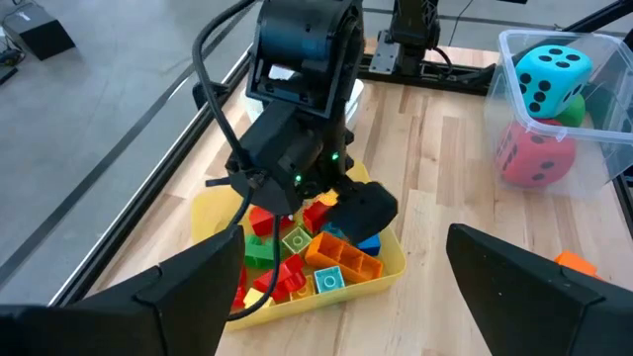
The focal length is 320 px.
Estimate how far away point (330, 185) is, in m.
0.354
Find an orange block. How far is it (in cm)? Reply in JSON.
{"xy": [330, 252], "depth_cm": 41.8}
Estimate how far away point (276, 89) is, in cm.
25.3
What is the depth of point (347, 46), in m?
0.234
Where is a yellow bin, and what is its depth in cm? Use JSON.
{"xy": [216, 203], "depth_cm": 47.5}
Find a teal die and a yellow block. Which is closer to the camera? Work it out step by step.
Teal die: at (555, 65), depth ≈ 45.6 cm
Yellow block: at (307, 291), depth ≈ 40.3 cm
Compare the depths: 40.3 < 45.6
Closer to the camera: yellow block
